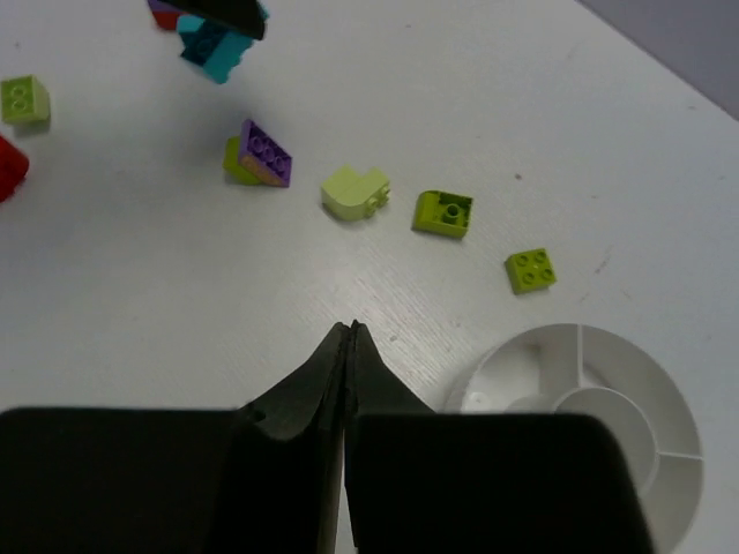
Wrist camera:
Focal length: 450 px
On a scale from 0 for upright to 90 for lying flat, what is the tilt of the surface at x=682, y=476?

around 40 deg

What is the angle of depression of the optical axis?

around 72 deg

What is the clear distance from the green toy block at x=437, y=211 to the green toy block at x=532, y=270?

around 4 cm

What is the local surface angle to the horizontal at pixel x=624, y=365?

around 79 deg

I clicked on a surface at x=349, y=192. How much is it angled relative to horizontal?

around 6 deg

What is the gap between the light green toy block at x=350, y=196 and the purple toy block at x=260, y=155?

around 4 cm

